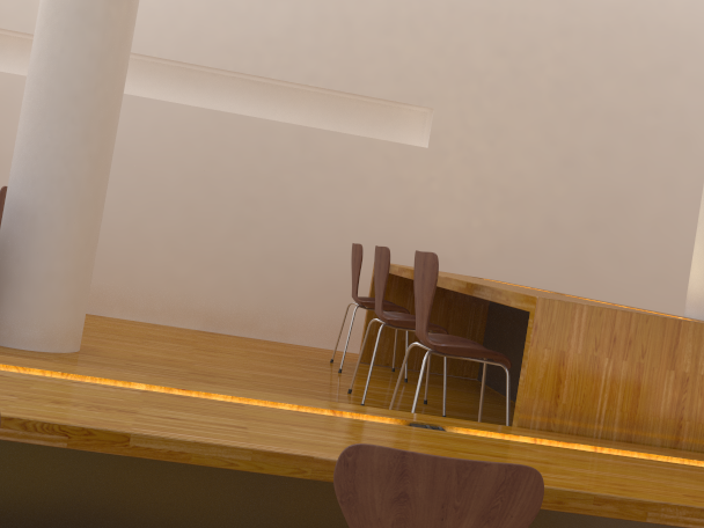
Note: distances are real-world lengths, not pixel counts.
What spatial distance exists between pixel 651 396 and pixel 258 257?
12.5 ft

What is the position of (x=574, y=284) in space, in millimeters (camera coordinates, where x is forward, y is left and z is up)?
(6781, -1476, -133)

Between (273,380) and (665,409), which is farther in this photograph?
(273,380)

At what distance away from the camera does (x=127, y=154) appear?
638cm

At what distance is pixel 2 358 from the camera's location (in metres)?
2.72

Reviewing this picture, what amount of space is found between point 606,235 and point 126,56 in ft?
11.6

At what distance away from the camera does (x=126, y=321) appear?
633 centimetres

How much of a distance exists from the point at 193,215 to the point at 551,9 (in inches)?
106

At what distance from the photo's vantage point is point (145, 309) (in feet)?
21.1

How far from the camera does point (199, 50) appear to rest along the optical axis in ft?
21.1

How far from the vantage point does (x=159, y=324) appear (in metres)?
6.43

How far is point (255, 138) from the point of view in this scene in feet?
21.3

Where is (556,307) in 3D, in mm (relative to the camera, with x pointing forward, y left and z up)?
(2984, -595, -126)

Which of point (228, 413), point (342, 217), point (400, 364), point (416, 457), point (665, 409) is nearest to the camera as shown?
point (416, 457)

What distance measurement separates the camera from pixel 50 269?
4.51 meters

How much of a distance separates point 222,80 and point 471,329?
2277 millimetres

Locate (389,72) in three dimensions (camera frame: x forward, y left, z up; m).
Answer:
(6.58, -0.24, 1.24)

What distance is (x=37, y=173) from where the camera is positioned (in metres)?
4.49

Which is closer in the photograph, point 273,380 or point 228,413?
point 228,413

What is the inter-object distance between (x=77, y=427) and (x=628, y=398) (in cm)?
166

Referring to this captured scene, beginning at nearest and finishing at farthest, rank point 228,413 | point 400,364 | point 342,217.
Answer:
point 228,413
point 400,364
point 342,217

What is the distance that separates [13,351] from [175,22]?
2754 millimetres

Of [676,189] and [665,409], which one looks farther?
[676,189]
